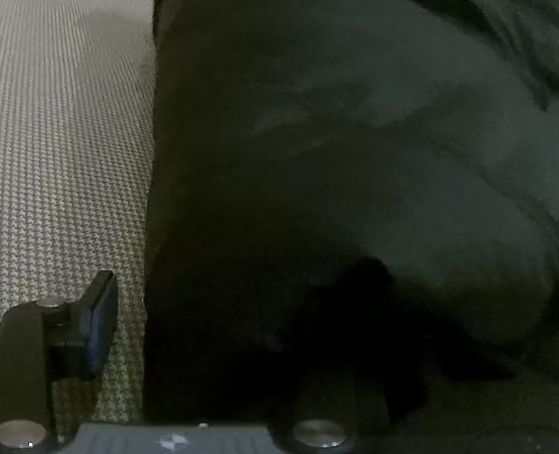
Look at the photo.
In camera coordinates, point (411, 446) has a depth of 6.3 centimetres.
Of point (537, 443) and point (373, 386), the one in front from the camera's view is point (537, 443).
Point (48, 444) is at a depth of 5.8 centimetres.
